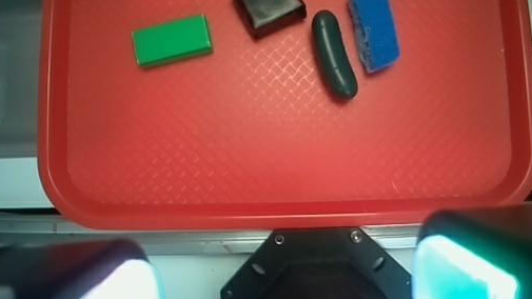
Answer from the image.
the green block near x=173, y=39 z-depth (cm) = 27.8
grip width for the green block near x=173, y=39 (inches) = 1.3
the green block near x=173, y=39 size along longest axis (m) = 0.062
